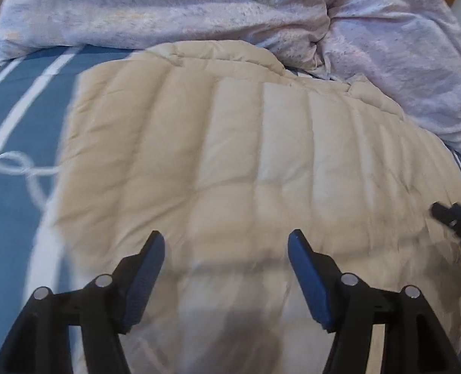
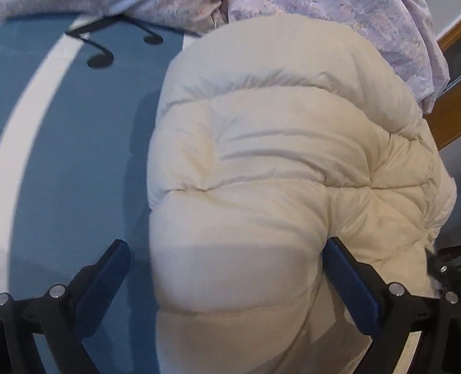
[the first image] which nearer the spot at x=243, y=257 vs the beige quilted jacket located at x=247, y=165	the spot at x=243, y=257
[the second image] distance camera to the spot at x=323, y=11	8.5 in
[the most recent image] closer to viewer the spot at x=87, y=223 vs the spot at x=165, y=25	the spot at x=87, y=223
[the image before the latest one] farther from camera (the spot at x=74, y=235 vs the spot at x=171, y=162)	the spot at x=171, y=162
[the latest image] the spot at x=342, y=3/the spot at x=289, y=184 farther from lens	the spot at x=342, y=3
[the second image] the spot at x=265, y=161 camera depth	3.6 in
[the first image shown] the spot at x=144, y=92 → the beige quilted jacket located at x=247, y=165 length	4.0 in
